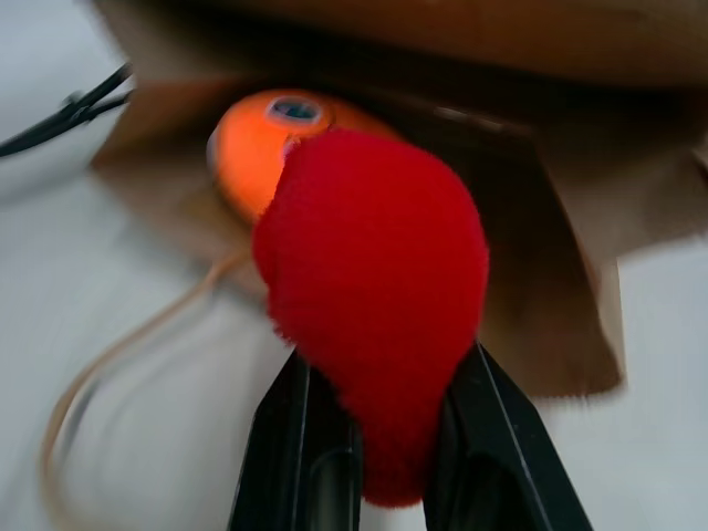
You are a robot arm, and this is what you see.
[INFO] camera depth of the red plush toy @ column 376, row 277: 6.0 centimetres
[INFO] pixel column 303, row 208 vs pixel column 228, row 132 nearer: pixel column 303, row 208
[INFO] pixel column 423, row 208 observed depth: 6.4 centimetres
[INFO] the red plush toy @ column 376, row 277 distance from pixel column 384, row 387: 1.5 centimetres
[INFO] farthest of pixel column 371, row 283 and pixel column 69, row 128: pixel column 69, row 128
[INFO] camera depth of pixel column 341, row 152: 6.9 centimetres
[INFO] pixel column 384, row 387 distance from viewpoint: 6.0 centimetres
